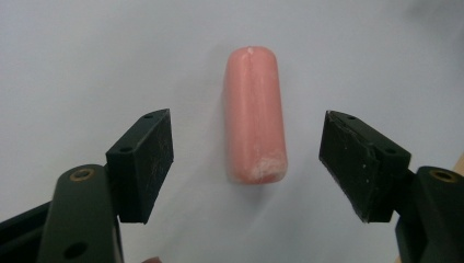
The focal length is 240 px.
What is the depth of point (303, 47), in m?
0.20
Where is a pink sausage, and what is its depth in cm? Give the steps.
Position in the image: (256, 152)
Edges: (251, 47), (258, 183)
Span in pixels = √((258 − 251)² + (183 − 47)²) = 136 px
Physical span ≈ 7.5 cm
Distance = focal length × physical span / span in pixels = 240 × 7.5 / 136 = 13.2 cm
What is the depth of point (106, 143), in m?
0.17
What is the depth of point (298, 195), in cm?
17.3
